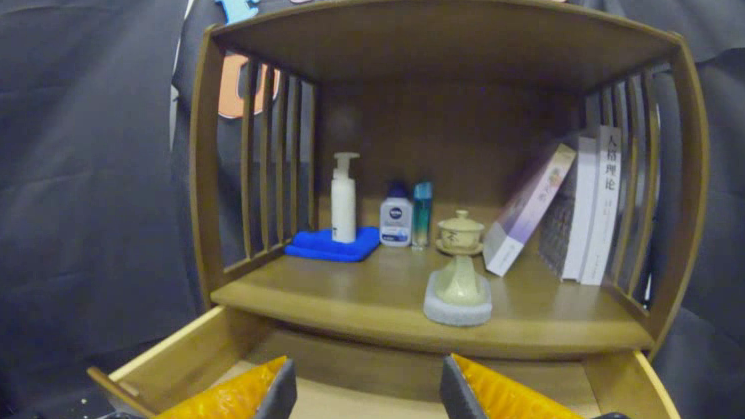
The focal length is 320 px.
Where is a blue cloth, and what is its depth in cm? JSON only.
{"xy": [311, 244], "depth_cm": 54.6}
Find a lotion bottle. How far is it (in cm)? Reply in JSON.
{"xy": [343, 184], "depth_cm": 57.9}
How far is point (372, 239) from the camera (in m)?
0.61
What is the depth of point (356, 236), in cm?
62.5
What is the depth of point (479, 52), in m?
0.37
